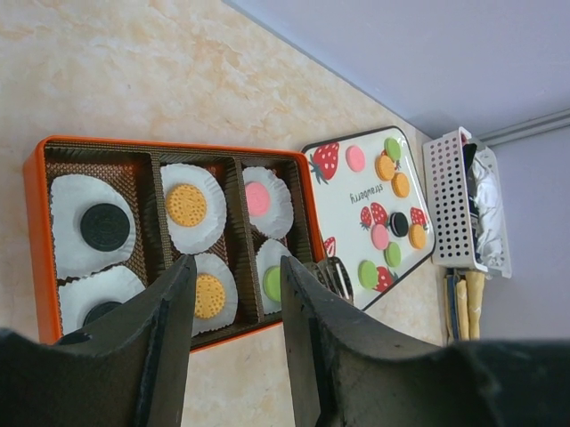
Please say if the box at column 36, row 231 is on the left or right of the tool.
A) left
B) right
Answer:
A
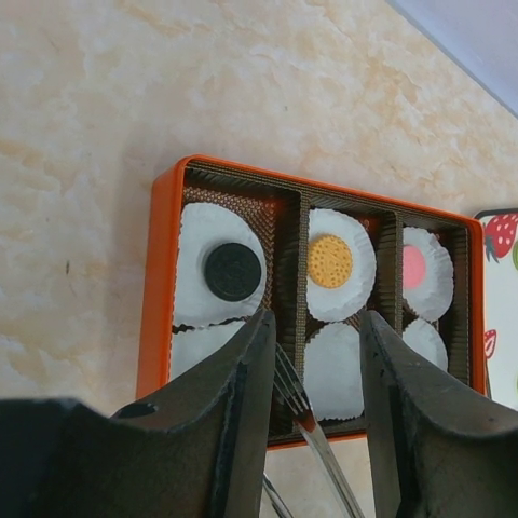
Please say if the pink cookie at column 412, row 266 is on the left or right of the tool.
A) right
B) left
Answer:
A
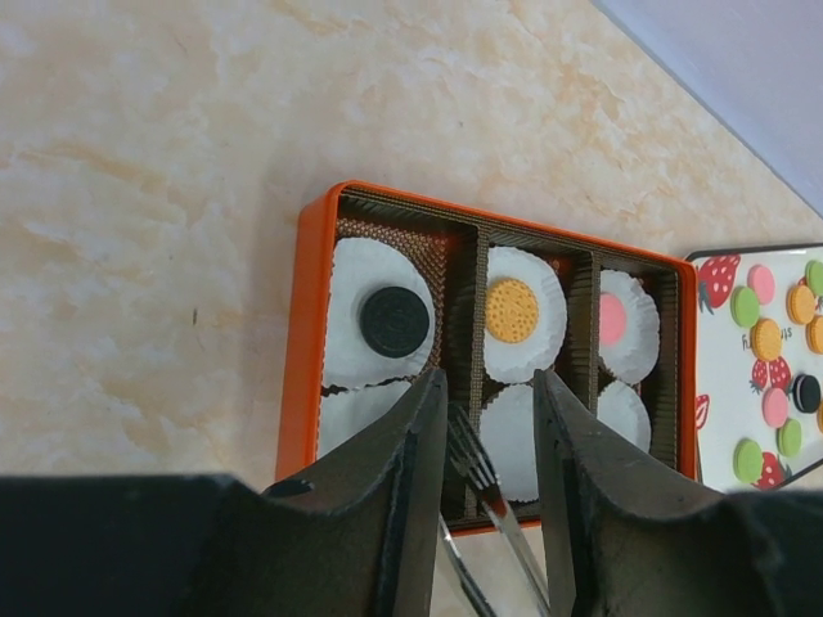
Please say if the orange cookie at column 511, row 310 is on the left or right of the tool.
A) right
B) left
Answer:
A
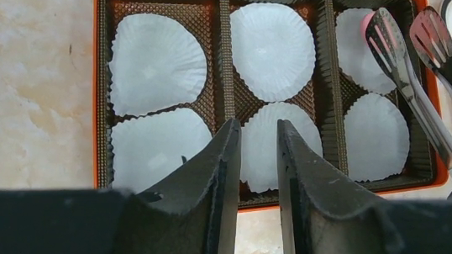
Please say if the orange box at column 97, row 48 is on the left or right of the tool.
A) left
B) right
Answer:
A
